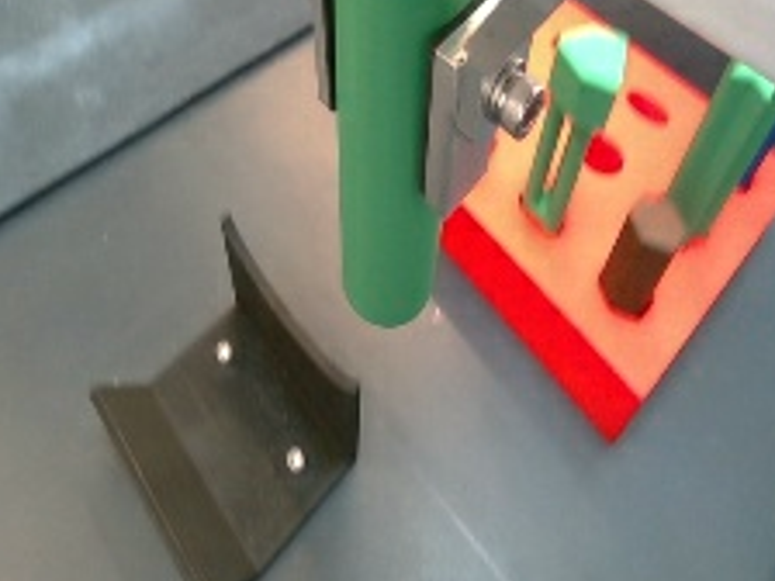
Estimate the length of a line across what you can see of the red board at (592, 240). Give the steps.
Physical size ~ 23.5 cm
Edge pixels: (522, 337), (699, 94)
Size in pixels = sqrt((699 - 522)**2 + (337 - 94)**2) = 301 px
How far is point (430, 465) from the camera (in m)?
0.34
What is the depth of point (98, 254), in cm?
40.6
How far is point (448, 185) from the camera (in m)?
0.14
